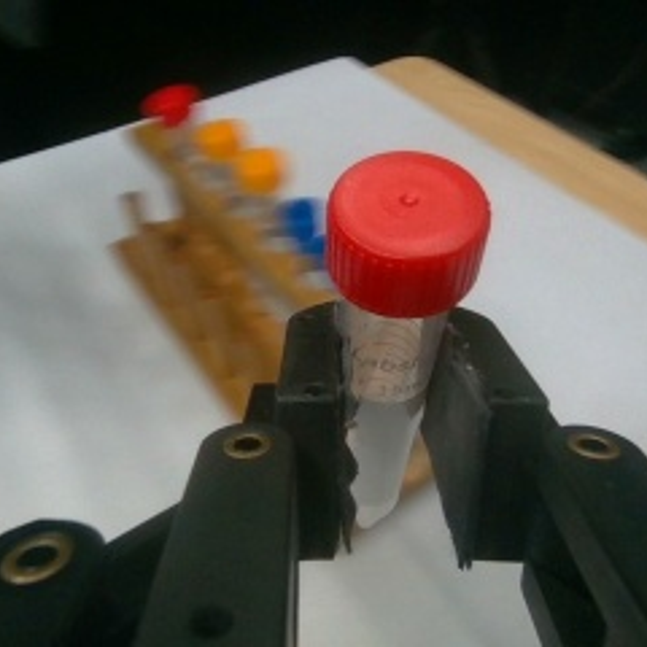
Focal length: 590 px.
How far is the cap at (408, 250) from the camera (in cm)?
6.5
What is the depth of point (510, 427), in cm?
7.3
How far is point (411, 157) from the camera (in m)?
0.065
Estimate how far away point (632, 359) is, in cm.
33.0
